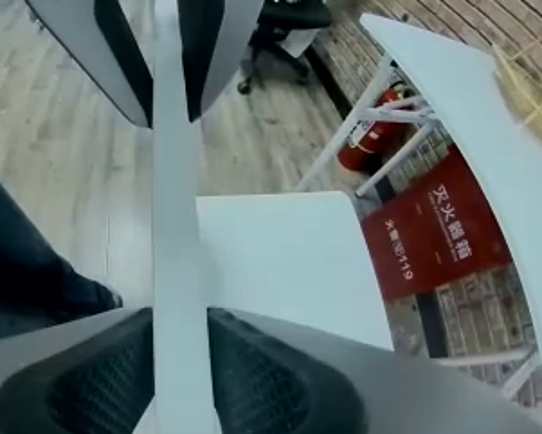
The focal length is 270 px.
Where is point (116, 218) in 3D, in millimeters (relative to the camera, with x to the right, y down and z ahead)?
(-543, 18, 873)

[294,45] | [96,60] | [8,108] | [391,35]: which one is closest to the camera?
[96,60]

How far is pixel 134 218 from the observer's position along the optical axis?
897 millimetres

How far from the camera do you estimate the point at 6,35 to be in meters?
1.006

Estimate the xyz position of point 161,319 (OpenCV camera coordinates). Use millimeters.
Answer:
(-37, 38, 90)

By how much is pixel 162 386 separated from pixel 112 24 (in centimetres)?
14.8

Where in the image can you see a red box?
[443, 229]

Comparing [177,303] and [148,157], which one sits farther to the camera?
[148,157]

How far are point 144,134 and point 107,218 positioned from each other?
42.3cm

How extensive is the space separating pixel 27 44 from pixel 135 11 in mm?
820

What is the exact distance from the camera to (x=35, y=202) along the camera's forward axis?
0.770m

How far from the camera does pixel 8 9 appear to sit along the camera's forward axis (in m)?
1.096

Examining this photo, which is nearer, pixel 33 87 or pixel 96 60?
pixel 96 60

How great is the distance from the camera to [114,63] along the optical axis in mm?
99

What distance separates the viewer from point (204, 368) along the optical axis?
3.51 inches

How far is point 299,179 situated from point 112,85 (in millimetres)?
1128

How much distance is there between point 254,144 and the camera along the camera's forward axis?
3.982 feet

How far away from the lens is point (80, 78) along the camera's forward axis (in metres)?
1.055
